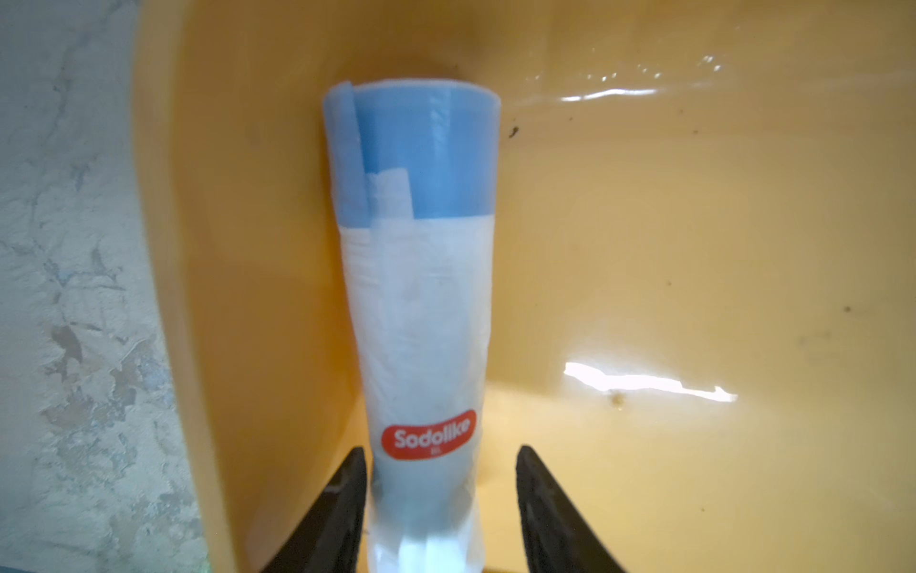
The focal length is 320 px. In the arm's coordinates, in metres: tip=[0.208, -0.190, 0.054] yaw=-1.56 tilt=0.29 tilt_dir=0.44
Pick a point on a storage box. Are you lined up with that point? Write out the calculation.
Storage box: at (695, 249)
Spot straight below the gripper: (443, 458)
Error right in the image ≈ 0.082 m
Error up in the image ≈ 0.055 m
Image right, in the arm's axes = (cos(yaw), sin(yaw)) = (cos(-1.56), sin(-1.56)) = (0.011, -1.000)
Image up, in the arm's axes = (-sin(yaw), cos(yaw)) = (1.000, 0.011)
Move = error right · image right + error up · image up = 0.082 · (0.011, -1.000) + 0.055 · (1.000, 0.011) = (0.056, -0.081) m
Goal = tip + move = (0.208, -0.190) + (0.056, -0.081) = (0.264, -0.271) m
Distance to move = √(0.056² + (-0.081)²) = 0.098 m
Lined up (within 0.02 m)? 0.098 ≥ 0.02, so no
